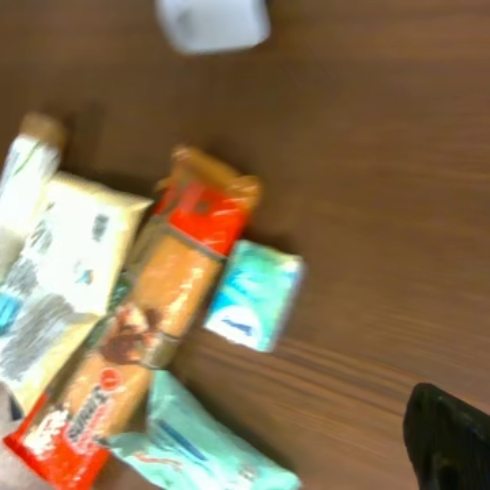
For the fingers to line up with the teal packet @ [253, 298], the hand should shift 4.8 cm to the right.
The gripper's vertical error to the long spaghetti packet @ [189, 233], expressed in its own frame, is 7.0 cm down.
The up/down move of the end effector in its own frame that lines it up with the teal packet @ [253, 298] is 10.5 cm down.
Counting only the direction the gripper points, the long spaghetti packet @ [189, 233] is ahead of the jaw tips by 25.7 cm.
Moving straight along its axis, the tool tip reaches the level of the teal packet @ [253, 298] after 21.4 cm.
